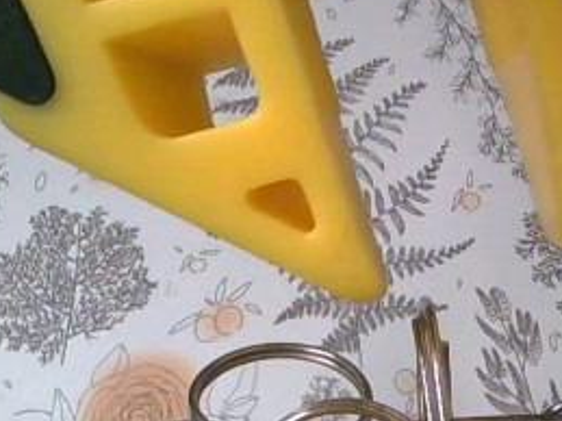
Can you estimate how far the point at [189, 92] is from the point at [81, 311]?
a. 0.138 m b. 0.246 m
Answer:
b
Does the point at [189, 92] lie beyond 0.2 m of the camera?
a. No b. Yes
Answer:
a
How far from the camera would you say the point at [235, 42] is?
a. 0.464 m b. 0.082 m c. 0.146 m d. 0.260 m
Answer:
b
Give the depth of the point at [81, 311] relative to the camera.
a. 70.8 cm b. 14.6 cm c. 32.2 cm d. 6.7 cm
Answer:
c
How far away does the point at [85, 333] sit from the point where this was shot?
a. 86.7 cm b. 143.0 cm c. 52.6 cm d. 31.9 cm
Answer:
d
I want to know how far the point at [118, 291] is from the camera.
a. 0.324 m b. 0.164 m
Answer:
a
